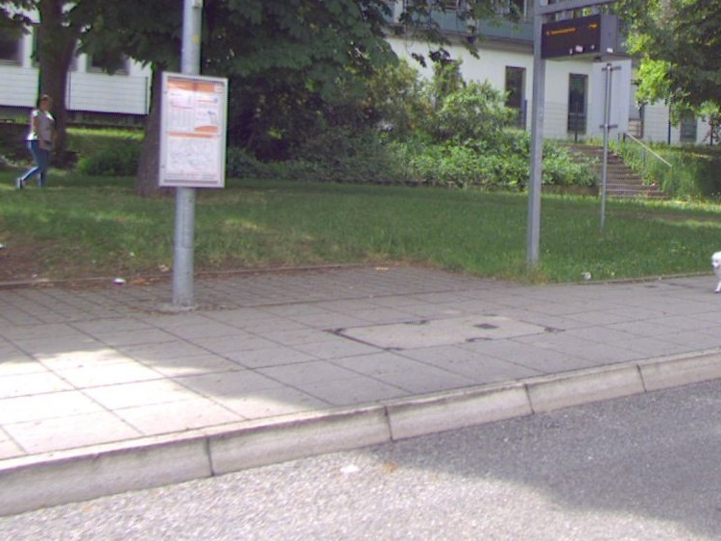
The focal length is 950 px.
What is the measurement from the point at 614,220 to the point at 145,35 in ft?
24.5

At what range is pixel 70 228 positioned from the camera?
10.7m

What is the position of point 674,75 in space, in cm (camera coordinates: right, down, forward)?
(540, -321, 1575)

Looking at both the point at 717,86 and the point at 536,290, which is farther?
the point at 717,86

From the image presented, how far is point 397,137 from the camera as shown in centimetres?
2637

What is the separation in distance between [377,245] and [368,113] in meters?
16.3

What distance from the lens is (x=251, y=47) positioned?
13.8 meters

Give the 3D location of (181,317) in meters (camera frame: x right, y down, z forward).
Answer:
(-1.34, 0.33, 7.46)

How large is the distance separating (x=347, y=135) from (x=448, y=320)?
18522 mm

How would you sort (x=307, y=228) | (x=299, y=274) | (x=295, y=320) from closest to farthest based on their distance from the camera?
1. (x=295, y=320)
2. (x=299, y=274)
3. (x=307, y=228)

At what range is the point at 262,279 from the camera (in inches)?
384

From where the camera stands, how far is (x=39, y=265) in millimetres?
9758

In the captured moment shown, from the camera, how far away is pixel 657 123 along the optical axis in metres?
47.9

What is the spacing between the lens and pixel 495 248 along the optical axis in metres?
11.5

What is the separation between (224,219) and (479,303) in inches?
187

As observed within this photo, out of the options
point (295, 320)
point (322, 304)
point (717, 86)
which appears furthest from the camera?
point (717, 86)

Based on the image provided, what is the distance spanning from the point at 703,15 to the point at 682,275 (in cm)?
715

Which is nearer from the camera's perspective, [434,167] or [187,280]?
[187,280]

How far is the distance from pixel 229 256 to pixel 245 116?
17075mm

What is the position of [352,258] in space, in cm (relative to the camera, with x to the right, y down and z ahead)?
(-7, -14, 1124)

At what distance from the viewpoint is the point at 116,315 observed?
24.7 feet

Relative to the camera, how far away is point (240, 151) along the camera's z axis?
22.4m

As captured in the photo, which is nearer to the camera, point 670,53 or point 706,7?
point 670,53
